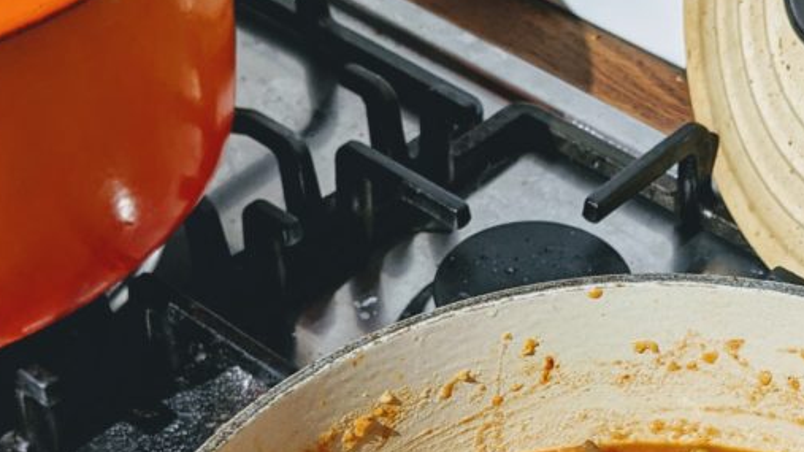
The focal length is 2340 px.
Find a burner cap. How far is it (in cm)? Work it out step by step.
Location: (520, 259)
Edge pixels: (435, 273), (614, 248)
Size in the image = √((614 - 435)² + (273 - 248)²) = 181 px
Physical size ≈ 6.2 cm
Depth = focal length × physical size / size in the image = 2340 × 6.2 / 181 = 80.2 cm
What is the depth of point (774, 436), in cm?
78.3
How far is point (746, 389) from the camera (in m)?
0.77
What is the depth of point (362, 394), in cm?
72.5
